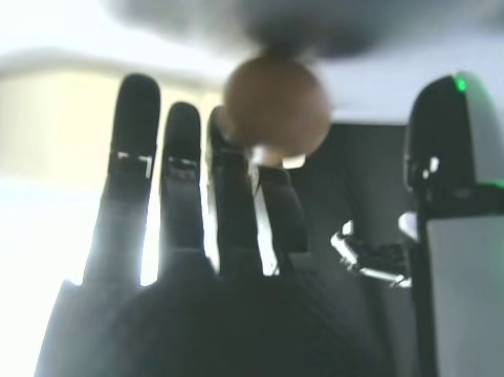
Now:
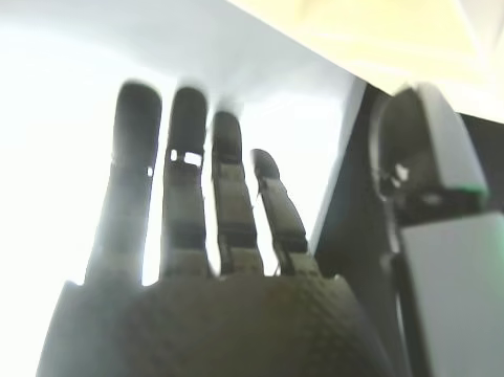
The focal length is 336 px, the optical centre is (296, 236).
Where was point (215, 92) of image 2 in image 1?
hidden
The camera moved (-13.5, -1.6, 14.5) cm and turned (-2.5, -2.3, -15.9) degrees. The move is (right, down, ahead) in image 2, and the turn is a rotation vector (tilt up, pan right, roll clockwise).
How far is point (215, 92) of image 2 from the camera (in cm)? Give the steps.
Same point in image 1: hidden, so can't triangulate
Estimated depth ≈ 44.6 cm
